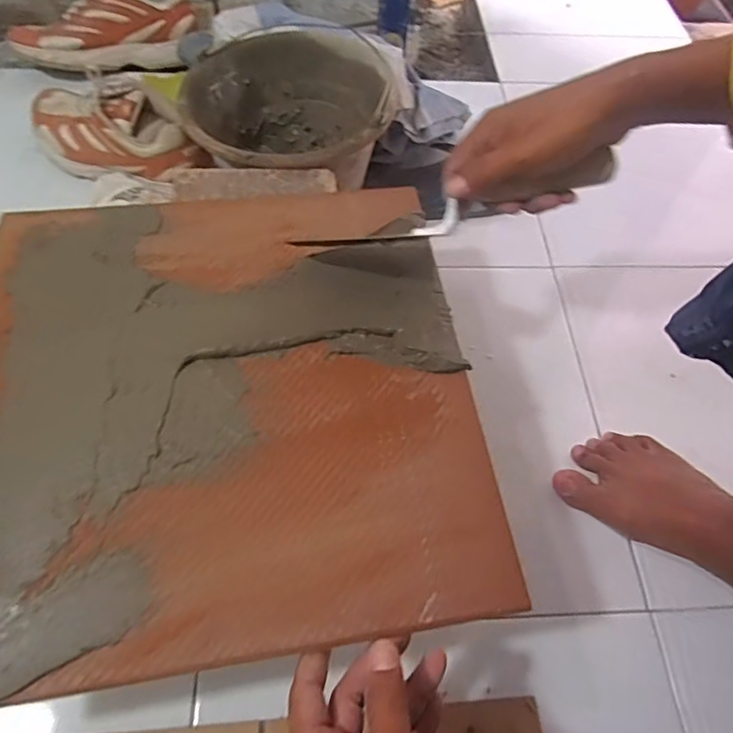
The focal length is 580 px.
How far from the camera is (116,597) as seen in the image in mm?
389

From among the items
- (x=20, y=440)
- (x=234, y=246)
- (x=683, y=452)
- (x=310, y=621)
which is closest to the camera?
(x=310, y=621)

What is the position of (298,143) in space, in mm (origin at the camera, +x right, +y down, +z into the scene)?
(-92, -310, 761)

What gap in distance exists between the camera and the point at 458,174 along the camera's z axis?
0.446 meters

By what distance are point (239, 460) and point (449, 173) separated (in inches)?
10.89

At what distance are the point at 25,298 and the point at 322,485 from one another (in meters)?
0.299

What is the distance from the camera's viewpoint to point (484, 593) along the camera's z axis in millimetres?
402

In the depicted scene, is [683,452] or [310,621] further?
[683,452]

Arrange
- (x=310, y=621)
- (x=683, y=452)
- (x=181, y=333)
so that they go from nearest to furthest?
1. (x=310, y=621)
2. (x=181, y=333)
3. (x=683, y=452)

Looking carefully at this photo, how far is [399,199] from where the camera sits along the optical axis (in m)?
0.567

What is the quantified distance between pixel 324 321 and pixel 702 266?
0.558 metres

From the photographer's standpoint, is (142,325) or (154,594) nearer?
(154,594)

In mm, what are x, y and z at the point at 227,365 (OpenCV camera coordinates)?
(-112, -5, 471)

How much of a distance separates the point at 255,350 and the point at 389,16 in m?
0.686

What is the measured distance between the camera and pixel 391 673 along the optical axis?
14.18 inches

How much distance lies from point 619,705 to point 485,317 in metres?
0.396

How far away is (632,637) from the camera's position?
0.530 metres

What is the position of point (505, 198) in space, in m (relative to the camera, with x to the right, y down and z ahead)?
(0.112, -0.138, 0.446)

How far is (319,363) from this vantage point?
0.477 meters

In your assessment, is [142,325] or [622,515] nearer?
[142,325]

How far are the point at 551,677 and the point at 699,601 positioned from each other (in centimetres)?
15.5

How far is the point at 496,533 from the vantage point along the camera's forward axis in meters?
0.427

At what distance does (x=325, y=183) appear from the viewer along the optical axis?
0.595 m
